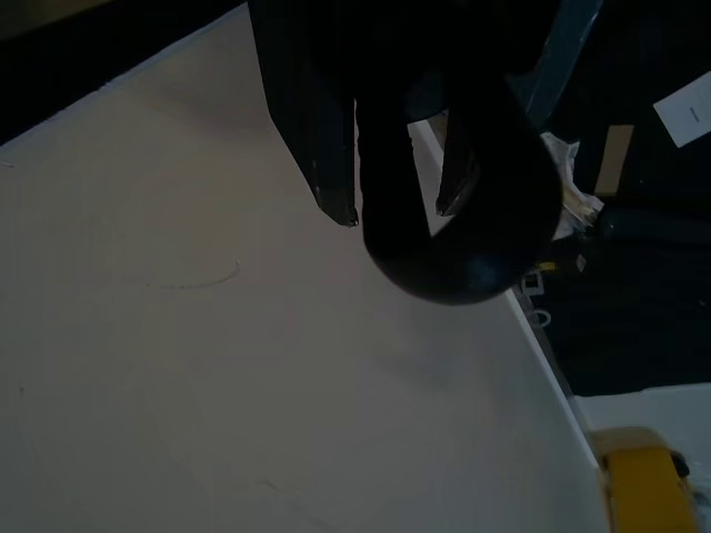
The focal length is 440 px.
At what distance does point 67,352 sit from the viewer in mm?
186

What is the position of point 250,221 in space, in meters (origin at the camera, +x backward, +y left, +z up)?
(-0.305, 0.074, 0.035)

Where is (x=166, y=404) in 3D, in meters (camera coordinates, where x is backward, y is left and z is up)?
(-0.216, 0.094, -0.065)

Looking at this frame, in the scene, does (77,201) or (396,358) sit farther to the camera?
(396,358)

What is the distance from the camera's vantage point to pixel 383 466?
1.171 ft

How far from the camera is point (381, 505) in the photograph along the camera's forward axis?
33.9cm

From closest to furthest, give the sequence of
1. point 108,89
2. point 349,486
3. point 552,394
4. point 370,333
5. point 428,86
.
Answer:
point 428,86, point 108,89, point 349,486, point 370,333, point 552,394

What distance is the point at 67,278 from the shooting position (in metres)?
0.194

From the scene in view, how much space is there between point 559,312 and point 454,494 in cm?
59.6

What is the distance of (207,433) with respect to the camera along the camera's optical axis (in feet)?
0.754

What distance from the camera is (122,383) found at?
20.1 cm

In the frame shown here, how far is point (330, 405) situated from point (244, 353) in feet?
0.285

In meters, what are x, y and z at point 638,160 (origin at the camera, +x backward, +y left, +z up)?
(-0.704, -0.446, 0.180)

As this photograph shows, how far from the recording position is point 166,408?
0.215 meters

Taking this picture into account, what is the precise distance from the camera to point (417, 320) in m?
0.483

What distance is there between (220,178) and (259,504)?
20.1 cm

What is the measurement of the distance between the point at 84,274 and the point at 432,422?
1.162 feet

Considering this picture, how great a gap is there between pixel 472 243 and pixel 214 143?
26.9cm

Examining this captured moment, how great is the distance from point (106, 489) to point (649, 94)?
0.778 meters

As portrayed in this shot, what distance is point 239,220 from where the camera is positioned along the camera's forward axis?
0.296 meters

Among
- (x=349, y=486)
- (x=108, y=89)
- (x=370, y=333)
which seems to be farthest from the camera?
(x=370, y=333)

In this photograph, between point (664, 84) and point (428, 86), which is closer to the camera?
point (428, 86)
